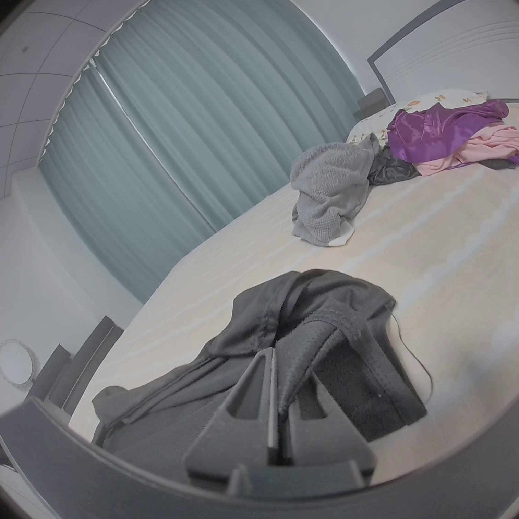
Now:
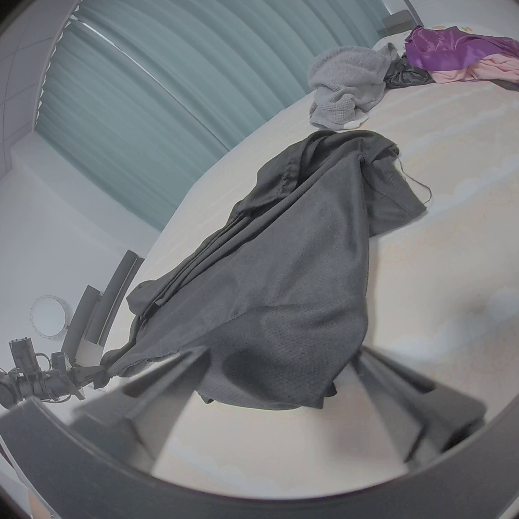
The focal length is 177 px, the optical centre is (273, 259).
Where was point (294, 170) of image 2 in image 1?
[272, 323]
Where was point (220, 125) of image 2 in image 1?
[209, 206]
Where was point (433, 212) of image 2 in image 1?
[433, 410]
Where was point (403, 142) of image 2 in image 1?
[400, 286]
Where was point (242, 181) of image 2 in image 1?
[221, 287]
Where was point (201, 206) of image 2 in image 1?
[180, 302]
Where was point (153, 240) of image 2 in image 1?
[131, 315]
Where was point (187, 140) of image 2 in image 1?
[176, 217]
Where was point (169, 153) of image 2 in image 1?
[158, 226]
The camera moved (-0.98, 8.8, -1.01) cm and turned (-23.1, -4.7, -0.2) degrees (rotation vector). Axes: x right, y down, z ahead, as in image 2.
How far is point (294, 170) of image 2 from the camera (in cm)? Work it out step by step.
In image 1: (272, 323)
Lens distortion: too large to triangulate
Depth by eye ≈ 17.8 cm
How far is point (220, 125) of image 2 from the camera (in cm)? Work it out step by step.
In image 1: (209, 206)
Lens distortion: too large to triangulate
Depth by eye ≈ 119.4 cm
